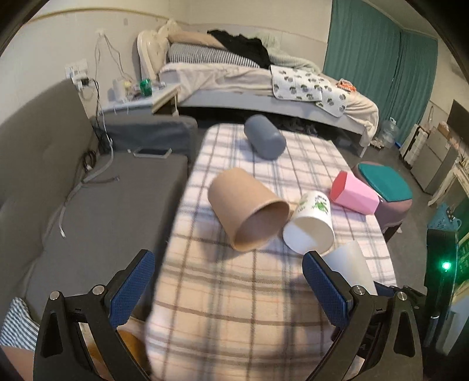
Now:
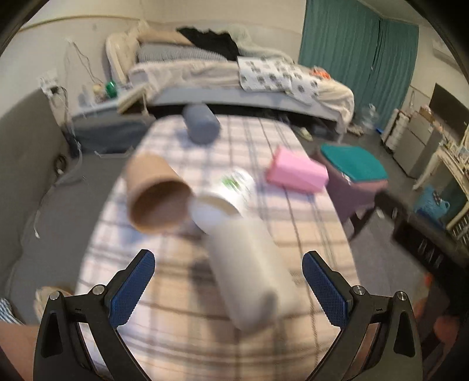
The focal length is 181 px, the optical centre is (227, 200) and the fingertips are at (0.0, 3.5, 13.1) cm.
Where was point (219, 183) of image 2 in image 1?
[313, 206]
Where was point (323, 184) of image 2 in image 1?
[375, 207]
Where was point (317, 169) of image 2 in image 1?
[372, 194]
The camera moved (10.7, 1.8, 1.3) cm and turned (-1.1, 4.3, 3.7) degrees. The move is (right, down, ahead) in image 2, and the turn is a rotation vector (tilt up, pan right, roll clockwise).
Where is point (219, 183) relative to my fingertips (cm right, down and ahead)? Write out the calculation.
Match in image 1: (313, 206)
Lens distortion: too large to triangulate
Depth by eye ≈ 22.0 cm
Right of the camera = (x - centre x) · depth / focal length = (219 - 227) · 22.0 / 181 = -1.0 cm
Down from the camera = (y - centre y) · depth / focal length = (183 - 200) · 22.0 / 181 = -2.1 cm
Offset = (right, down, depth) - fingertips = (-1.0, -2.1, 22.0) - (0.0, 3.5, 13.1) = (-1.0, -5.6, 8.9) cm
Between the fingers? no
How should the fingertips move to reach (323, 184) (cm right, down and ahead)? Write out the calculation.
Match in image 1: (375, 207)
Lens distortion: too large to triangulate
Depth by eye ≈ 27.4 cm
Right of the camera ≈ 16.2 cm
Down from the camera ≈ -2.8 cm
Offset = (right, down, depth) - fingertips = (16.2, -2.8, 27.4) - (0.0, 3.5, 13.1) = (16.2, -6.3, 14.3) cm
Between the fingers? no
